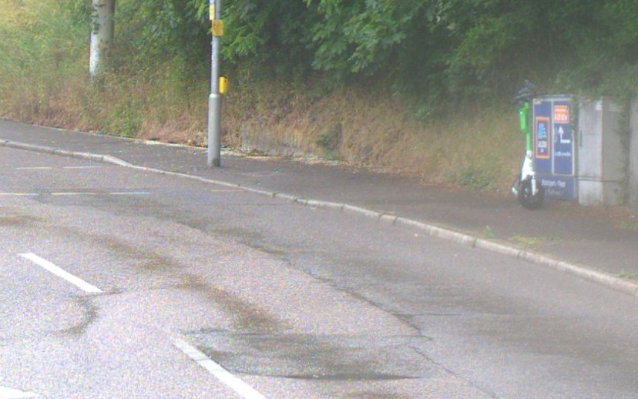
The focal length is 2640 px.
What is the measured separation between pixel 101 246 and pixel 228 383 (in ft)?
28.4

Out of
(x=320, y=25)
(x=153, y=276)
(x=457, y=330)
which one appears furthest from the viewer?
(x=320, y=25)

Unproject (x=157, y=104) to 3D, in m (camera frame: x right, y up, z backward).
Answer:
(-2.46, 1.44, -40.14)

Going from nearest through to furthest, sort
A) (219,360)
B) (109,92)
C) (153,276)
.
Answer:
(219,360)
(153,276)
(109,92)

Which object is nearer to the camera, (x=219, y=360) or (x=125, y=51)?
(x=219, y=360)

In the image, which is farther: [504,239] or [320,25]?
[320,25]

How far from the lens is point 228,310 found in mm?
17501

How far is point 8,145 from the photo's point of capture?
37.7 m

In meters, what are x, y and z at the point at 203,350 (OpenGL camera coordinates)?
(-0.67, -0.87, -15.33)

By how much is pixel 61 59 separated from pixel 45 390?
30323mm

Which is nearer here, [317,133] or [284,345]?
[284,345]

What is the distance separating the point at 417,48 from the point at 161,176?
3.50 m

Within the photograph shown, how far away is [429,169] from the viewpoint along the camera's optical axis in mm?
32431

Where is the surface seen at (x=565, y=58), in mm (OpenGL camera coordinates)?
(2875, 1626, -30951)

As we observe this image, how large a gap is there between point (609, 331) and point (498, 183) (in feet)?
41.2

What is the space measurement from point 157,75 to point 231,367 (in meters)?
26.9

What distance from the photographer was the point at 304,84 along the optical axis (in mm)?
36791

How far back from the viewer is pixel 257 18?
35.9 metres

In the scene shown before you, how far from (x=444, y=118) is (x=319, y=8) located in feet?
10.7

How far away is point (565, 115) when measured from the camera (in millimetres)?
28222

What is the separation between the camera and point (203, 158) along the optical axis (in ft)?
115

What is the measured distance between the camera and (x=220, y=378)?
551 inches

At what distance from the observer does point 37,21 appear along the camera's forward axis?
45202 millimetres
